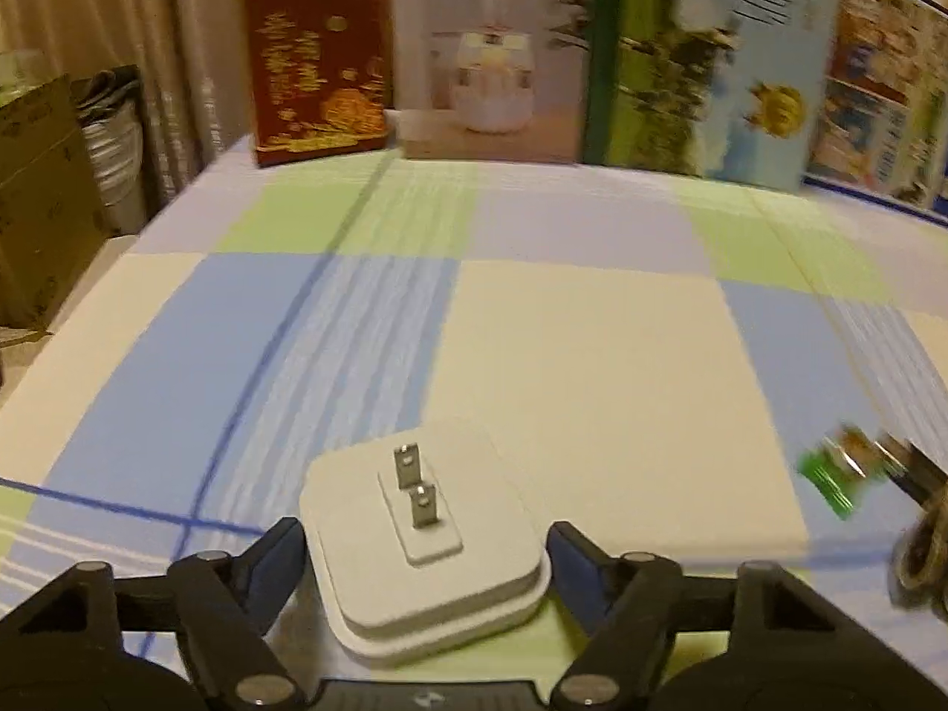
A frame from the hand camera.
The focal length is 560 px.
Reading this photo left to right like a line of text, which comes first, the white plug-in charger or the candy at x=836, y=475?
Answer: the white plug-in charger
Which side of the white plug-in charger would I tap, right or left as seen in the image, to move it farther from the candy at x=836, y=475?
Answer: right
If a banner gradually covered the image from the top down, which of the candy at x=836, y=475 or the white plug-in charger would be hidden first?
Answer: the candy
